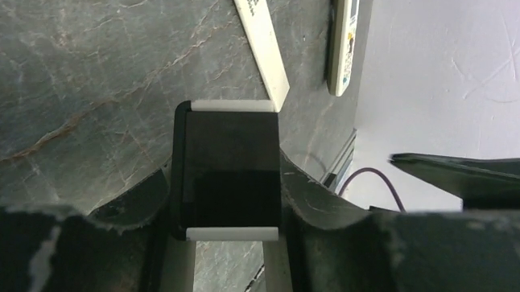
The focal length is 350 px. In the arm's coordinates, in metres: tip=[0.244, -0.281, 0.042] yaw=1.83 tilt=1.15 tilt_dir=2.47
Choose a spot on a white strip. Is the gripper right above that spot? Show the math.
White strip: pixel (255, 233)
Spot straight below the gripper: (165, 128)
Gap right in the image ≈ -0.067 m (measured parallel to the ground, though from here the point appears right of the landing spot)
Gap up in the image ≈ 0.017 m (measured parallel to the ground, though from here the point appears below the landing spot)
Image right, in the arm's axes = (cos(yaw), sin(yaw)) = (cos(1.83), sin(1.83)) = (-0.256, 0.967)
Image up, in the arm's axes = (-sin(yaw), cos(yaw)) = (-0.967, -0.256)
Move = gap right × image right + gap up × image up = -0.067 × (-0.256, 0.967) + 0.017 × (-0.967, -0.256) = (0.001, -0.069) m
New position = tip + move = (0.244, -0.281) + (0.001, -0.069) = (0.245, -0.350) m
Distance to move = √(0.001² + (-0.069)²) = 0.069 m
Lined up (within 0.02 m)? 0.069 ≥ 0.02, so no
